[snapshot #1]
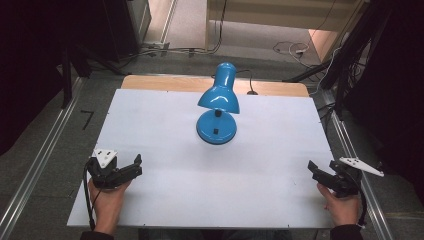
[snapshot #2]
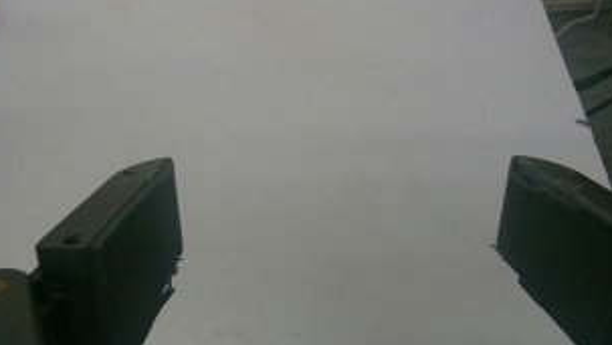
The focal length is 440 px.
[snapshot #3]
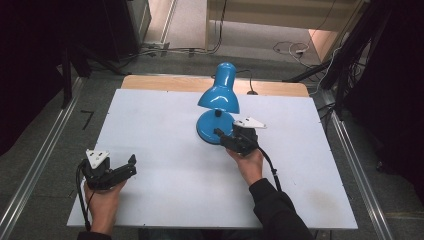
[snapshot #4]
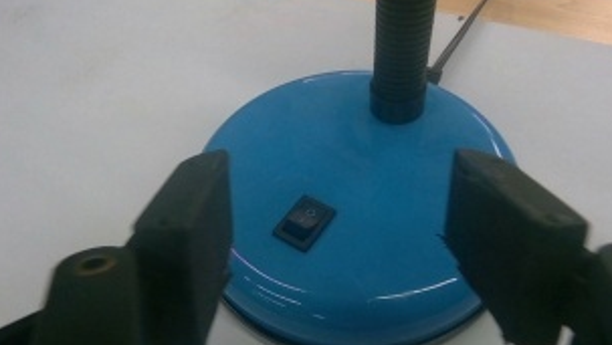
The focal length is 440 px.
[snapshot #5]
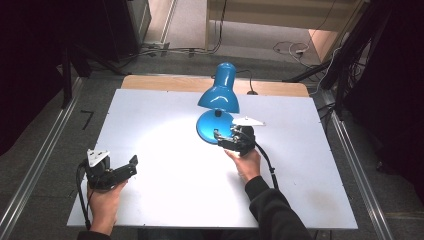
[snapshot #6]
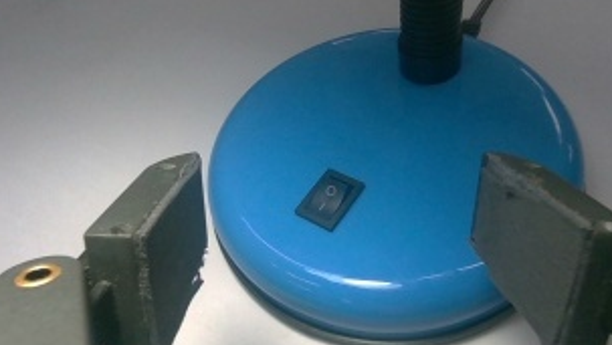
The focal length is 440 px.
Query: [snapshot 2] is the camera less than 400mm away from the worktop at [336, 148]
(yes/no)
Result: yes
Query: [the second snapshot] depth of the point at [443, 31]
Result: 234mm
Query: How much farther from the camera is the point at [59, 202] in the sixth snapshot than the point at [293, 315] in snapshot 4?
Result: 59mm
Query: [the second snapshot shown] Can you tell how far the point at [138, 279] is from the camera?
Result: 79mm
